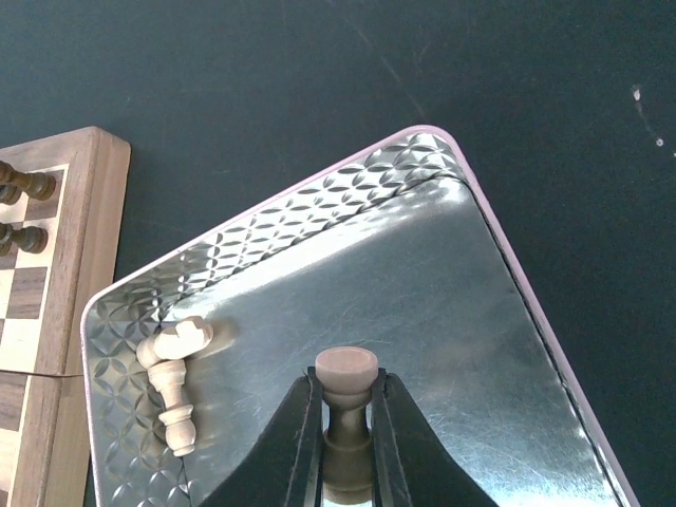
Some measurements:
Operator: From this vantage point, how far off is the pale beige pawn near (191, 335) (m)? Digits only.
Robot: 0.186
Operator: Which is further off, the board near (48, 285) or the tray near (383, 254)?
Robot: board
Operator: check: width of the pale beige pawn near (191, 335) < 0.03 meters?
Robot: yes
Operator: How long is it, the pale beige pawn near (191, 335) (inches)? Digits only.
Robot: 1.5
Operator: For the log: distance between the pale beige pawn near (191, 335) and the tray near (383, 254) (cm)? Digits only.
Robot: 9.3
